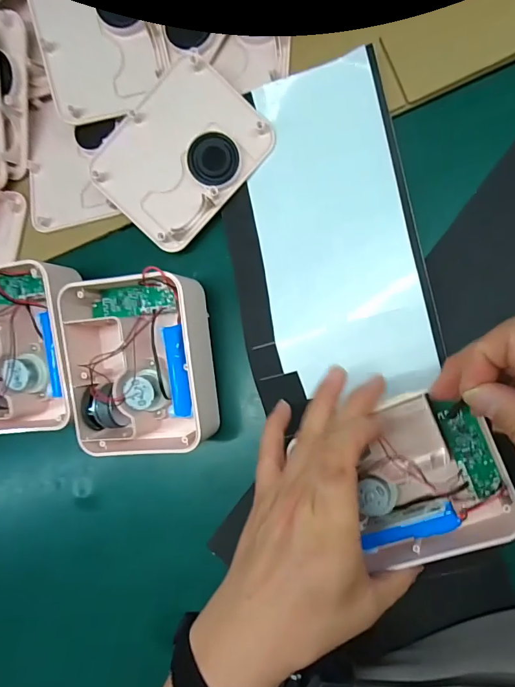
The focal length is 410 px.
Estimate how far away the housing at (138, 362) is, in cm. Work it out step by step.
Edges: (148, 267), (148, 454)
Real span ≈ 14.1 cm
Span in pixels = 454 - 267 = 187 px
Distance = focal length × real span / span in pixels = 410 × 14.1 / 187 = 30.9 cm
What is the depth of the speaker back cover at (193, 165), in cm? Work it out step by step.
Edges: (240, 93), (126, 217)
Real span ≈ 13.1 cm
Span in pixels = √((240 - 126)² + (217 - 93)²) = 168 px
Distance = focal length × real span / span in pixels = 410 × 13.1 / 168 = 32.0 cm
